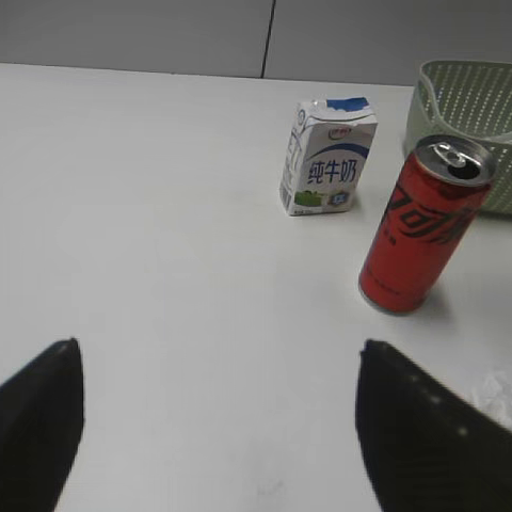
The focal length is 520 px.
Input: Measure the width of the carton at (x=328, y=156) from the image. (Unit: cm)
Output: 6.9 cm.
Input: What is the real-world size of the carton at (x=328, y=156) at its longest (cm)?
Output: 10.7 cm.
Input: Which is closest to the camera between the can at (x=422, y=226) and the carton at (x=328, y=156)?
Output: The can.
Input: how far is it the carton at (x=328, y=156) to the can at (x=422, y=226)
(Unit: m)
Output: 0.121 m.
